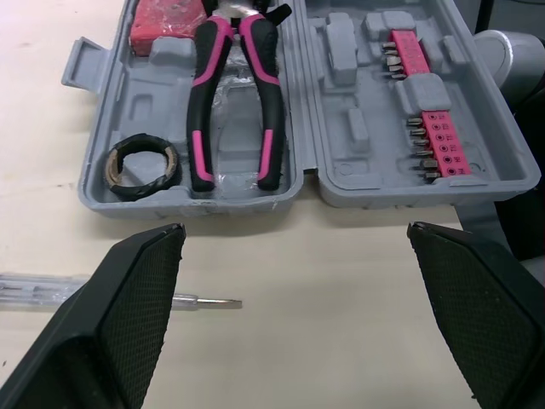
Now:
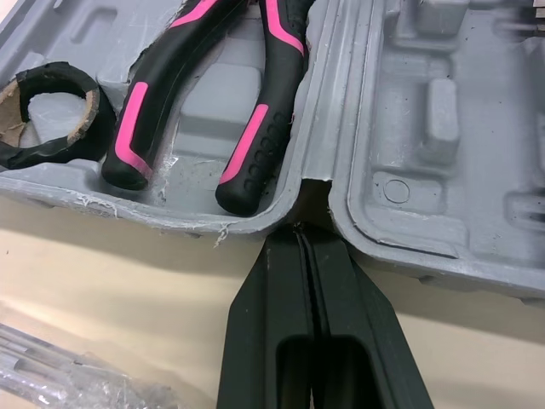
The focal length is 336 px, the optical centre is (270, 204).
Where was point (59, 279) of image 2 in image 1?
[45, 247]
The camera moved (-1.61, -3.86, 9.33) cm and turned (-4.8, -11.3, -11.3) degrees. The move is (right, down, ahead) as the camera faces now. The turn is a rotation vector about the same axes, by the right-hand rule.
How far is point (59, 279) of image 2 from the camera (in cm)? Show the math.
Same point in image 1: (45, 247)
Lens distortion: small
With the camera's turn undone = (45, 247) rotated by (4.8, 11.3, 11.3) degrees = (130, 182)
Disparity in y = 182 − 279 = -97 px
Pixels from centre = 182 − 204 = -22 px
Depth = (focal length × move down − pixels from centre × move ahead) / disparity = (336 × (-3.86) − (-22) × 9.33) / (-97) = (-1296.96 − (-205.26)) / (-97) = -1091.7 / (-97) = 11.3 cm
